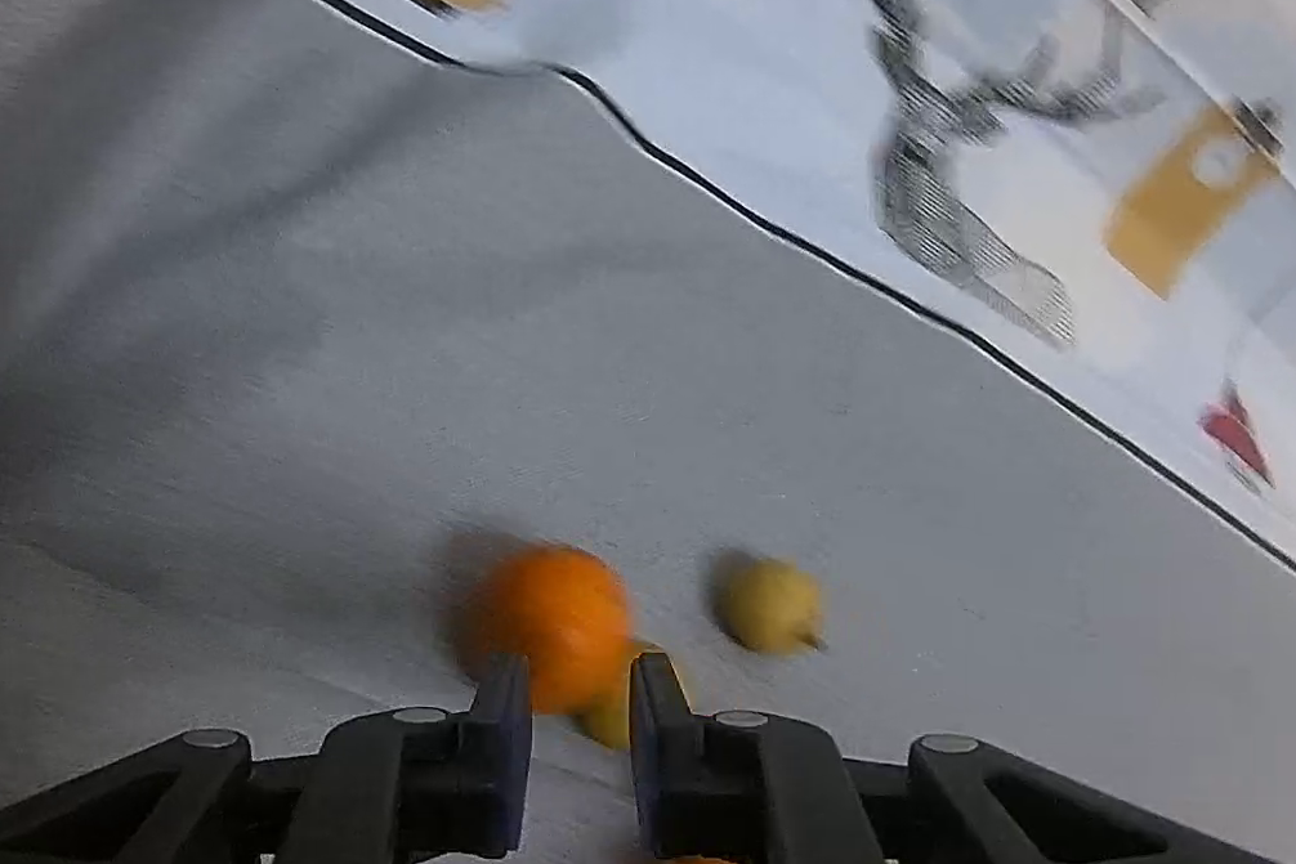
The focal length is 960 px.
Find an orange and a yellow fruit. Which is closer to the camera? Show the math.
Orange: pixel (552, 607), depth: about 20.7 cm
Yellow fruit: pixel (767, 601), depth: about 25.3 cm
Depths: 20.7 < 25.3
Closer: orange
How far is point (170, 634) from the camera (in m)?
0.196
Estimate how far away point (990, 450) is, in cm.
35.0
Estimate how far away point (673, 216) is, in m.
0.313
